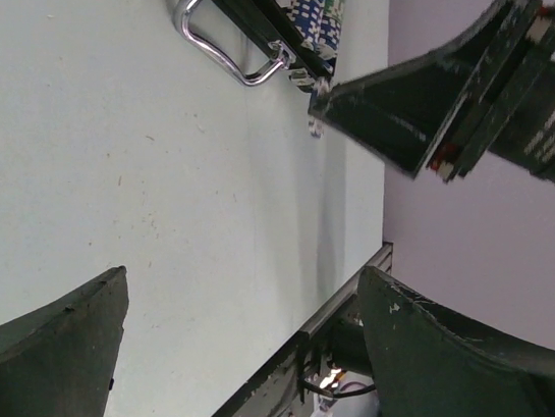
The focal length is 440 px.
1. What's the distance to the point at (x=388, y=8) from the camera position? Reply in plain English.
The point at (x=388, y=8) has a depth from the camera of 714 millimetres.
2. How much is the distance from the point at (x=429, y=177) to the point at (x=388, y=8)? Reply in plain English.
The actual distance between the point at (x=429, y=177) and the point at (x=388, y=8) is close to 291 millimetres.
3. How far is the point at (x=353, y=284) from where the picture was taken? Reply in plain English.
The estimated depth of the point at (x=353, y=284) from the camera is 683 millimetres.
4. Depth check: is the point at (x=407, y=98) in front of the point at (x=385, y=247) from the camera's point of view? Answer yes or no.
yes
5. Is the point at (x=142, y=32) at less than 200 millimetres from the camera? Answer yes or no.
no
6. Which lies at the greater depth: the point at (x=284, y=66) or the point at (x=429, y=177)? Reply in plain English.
Of the point at (x=284, y=66) and the point at (x=429, y=177), the more distant from the viewpoint is the point at (x=429, y=177).
